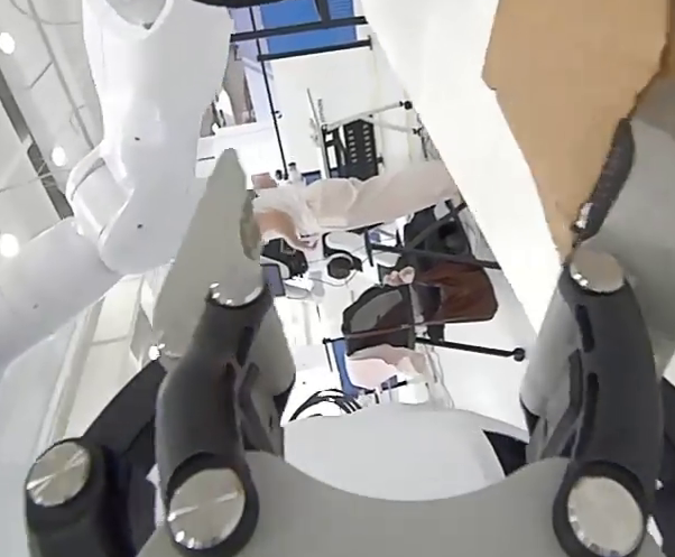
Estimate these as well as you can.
By my estimate, the point at column 154, row 25 is 37.8 cm from the camera.
From the lens, the point at column 426, row 55 is about 39.2 cm away.
The distance between the lens and the point at column 390, row 553 is 6.6 cm.
The camera sees the point at column 190, row 80 at a depth of 42.5 cm.
Of the point at column 468, row 91 and the point at column 637, row 341, the one farther from the camera is the point at column 468, row 91.
The point at column 48, row 133 is at a depth of 500.5 cm.
